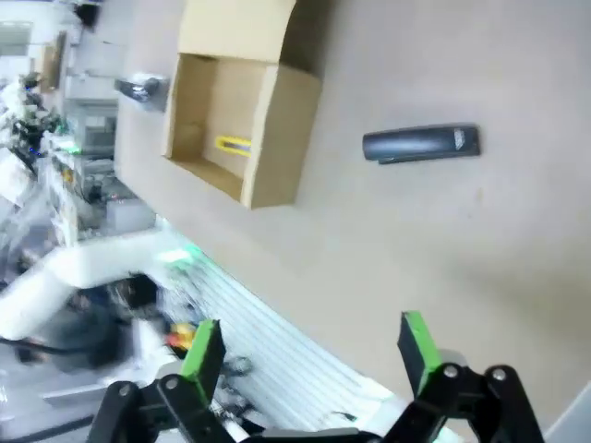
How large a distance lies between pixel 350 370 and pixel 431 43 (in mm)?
582

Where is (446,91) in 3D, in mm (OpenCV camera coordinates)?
(160, -146, 309)

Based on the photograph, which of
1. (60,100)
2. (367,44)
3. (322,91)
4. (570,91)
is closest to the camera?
(570,91)

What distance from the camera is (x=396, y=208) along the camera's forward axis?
37.2cm

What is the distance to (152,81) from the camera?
23.22 inches

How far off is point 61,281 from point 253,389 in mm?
595

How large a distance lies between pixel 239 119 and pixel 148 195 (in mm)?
411

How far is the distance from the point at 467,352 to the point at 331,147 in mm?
302

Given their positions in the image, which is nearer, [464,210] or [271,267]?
[464,210]

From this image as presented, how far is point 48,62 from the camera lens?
1.58 meters

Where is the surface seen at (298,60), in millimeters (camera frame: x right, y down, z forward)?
(5, -236, 426)

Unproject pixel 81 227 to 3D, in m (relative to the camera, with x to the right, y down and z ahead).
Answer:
(-1.516, -0.013, 2.038)

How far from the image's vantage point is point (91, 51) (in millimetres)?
3466

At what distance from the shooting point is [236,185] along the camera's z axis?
0.49 meters

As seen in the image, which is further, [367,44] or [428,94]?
[367,44]

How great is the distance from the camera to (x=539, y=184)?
0.855 ft

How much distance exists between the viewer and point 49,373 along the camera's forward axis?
2.47 metres

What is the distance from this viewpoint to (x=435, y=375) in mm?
93

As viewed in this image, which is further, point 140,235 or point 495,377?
point 140,235

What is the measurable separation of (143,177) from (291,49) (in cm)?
55.1

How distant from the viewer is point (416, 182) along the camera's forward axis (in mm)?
350

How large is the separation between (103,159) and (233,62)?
197.5cm

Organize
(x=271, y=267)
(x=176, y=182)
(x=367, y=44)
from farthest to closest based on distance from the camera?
(x=176, y=182) > (x=271, y=267) > (x=367, y=44)
